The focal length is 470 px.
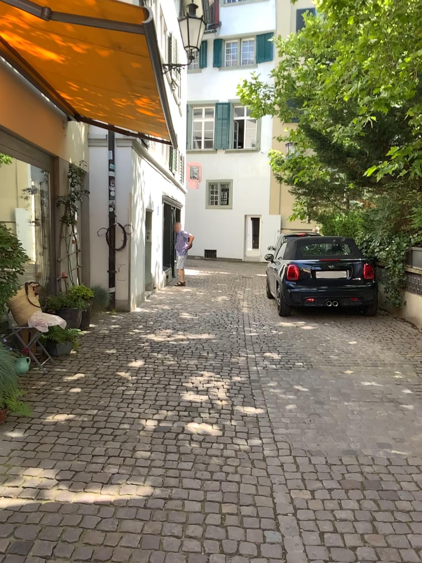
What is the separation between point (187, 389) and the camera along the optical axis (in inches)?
167

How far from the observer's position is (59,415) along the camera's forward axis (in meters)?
3.54

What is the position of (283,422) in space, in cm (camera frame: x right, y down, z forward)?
(55, 109, 360)

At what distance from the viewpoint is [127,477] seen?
2717mm

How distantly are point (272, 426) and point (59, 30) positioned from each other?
3260 millimetres

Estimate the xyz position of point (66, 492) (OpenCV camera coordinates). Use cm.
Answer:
(-79, 114, 253)

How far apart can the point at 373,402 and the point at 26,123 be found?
4352 millimetres

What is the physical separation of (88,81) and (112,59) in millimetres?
934

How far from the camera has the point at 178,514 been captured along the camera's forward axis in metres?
2.39

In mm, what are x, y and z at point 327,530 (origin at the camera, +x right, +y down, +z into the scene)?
(572, 1237, 2322)

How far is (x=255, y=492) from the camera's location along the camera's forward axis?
263 centimetres

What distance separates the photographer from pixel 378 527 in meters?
2.34

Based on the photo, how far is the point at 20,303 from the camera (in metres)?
4.20

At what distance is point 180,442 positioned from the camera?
321 cm

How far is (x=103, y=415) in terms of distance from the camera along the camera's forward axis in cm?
358

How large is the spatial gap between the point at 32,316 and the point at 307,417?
2.63 meters

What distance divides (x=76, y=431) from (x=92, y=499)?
34.7 inches
